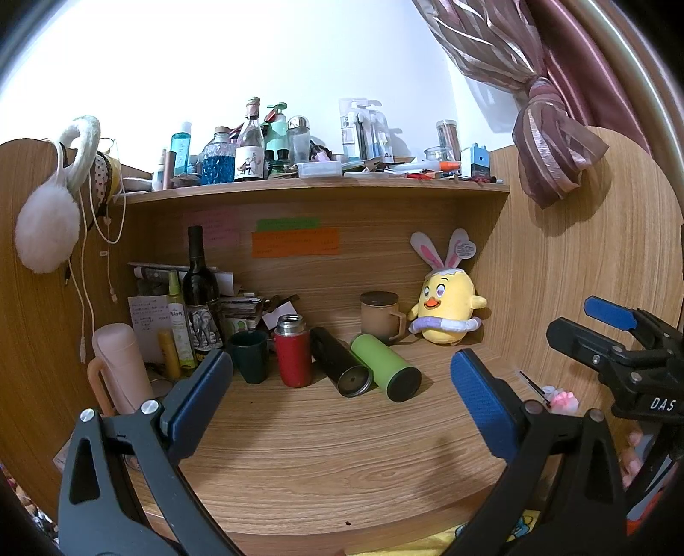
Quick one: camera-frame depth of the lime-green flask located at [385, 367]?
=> 16.2 inches.
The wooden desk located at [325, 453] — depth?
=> 11.3 inches.
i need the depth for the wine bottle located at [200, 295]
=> 16.2 inches.
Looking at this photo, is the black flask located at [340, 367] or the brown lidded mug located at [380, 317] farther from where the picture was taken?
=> The brown lidded mug.
